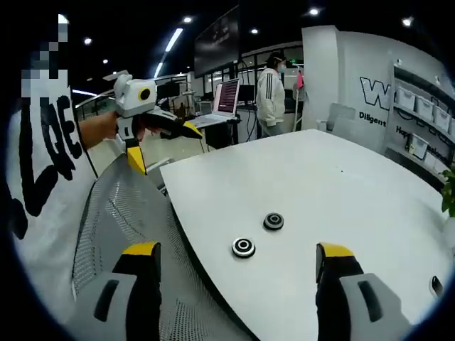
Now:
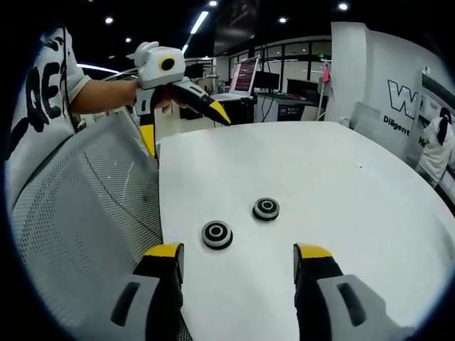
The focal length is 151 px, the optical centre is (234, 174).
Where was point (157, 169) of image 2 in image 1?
[166, 197]
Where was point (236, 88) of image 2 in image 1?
[219, 109]
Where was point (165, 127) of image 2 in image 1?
[148, 147]
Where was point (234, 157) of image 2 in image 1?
[234, 180]
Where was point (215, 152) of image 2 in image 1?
[216, 177]
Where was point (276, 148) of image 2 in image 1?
[268, 166]
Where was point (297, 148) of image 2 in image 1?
[285, 163]
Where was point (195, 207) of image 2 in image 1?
[217, 229]
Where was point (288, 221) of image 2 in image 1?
[294, 228]
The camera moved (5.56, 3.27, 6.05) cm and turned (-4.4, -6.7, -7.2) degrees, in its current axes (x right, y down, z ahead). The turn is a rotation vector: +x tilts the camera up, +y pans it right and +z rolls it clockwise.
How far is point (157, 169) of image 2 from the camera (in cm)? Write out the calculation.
Match in image 1: (166, 197)
Lens distortion: too large to triangulate
Estimated depth ≈ 36.8 cm
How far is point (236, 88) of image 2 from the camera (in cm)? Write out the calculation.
Match in image 1: (219, 109)
Lens distortion: too large to triangulate
Estimated depth ≈ 83.4 cm
